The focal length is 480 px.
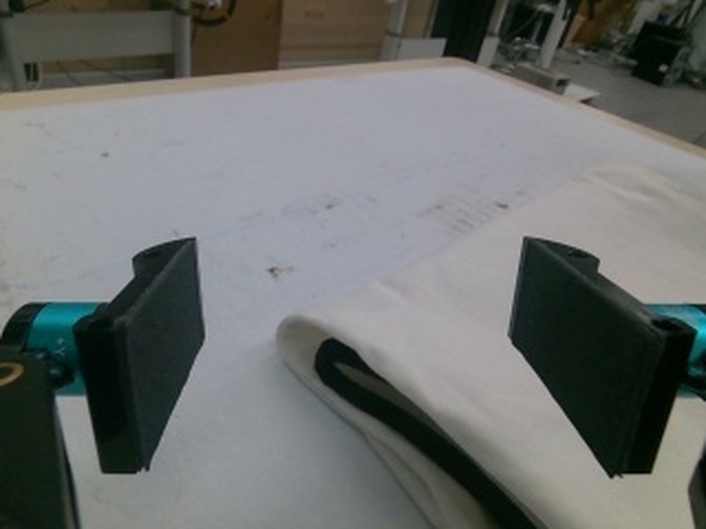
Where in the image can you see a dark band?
(400, 415)

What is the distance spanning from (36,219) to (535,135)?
43.4cm

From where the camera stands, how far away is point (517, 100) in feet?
1.889

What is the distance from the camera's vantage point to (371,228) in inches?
11.28

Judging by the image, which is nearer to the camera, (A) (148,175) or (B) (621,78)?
(A) (148,175)

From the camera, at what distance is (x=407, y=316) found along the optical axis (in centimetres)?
22.3

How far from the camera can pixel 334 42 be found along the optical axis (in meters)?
2.650

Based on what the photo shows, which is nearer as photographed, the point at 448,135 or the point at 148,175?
the point at 148,175

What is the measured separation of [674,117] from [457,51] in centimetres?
226.2

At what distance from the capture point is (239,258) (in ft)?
0.788

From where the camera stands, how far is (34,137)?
0.987 feet

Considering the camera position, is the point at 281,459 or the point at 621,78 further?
the point at 621,78

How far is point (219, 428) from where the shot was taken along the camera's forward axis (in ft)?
0.534

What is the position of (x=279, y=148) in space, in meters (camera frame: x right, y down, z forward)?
(-0.055, -0.086, 0.351)

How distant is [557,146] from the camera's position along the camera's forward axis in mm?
466

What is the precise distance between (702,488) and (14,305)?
0.223 meters

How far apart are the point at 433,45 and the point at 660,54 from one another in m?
2.705

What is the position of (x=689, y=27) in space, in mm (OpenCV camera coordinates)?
(2554, -1812, 3846)
